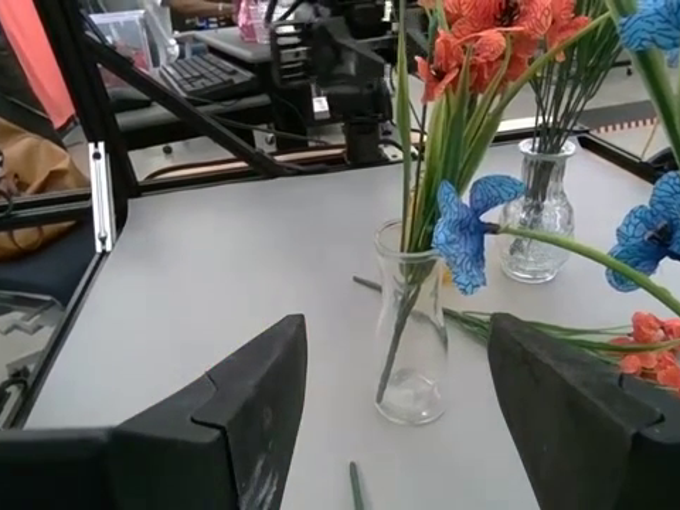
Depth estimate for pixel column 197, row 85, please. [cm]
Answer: 93.0 centimeters
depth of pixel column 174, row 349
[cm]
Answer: 41.6 centimeters
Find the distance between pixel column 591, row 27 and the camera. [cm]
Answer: 20.0 centimeters
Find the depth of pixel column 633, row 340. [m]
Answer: 0.354 meters
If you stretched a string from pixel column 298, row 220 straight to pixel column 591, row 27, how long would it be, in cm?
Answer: 43.5 centimeters
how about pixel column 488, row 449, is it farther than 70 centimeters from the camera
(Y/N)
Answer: N
